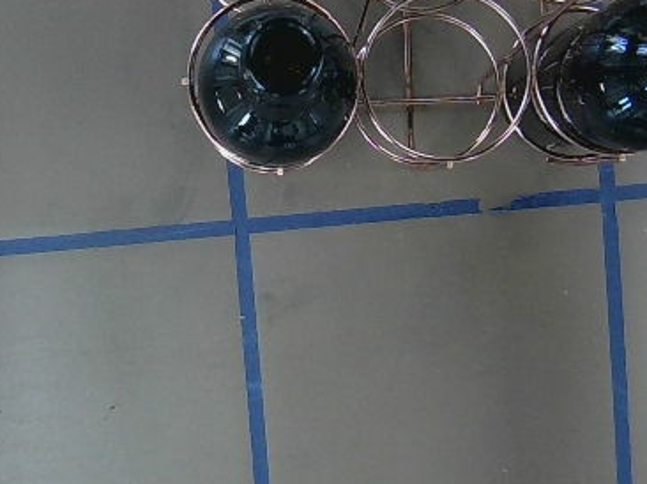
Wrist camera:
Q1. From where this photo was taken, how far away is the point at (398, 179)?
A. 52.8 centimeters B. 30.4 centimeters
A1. A

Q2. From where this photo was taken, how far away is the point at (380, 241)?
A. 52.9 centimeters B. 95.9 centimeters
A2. A

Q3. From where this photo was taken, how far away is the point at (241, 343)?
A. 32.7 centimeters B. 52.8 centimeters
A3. B

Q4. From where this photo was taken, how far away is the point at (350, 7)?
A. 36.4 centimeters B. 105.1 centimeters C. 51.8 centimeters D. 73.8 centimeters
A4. C

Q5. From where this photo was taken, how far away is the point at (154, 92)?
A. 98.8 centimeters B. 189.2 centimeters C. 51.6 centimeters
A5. C

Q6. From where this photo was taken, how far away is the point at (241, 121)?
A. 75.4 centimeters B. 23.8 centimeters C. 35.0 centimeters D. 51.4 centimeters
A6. C

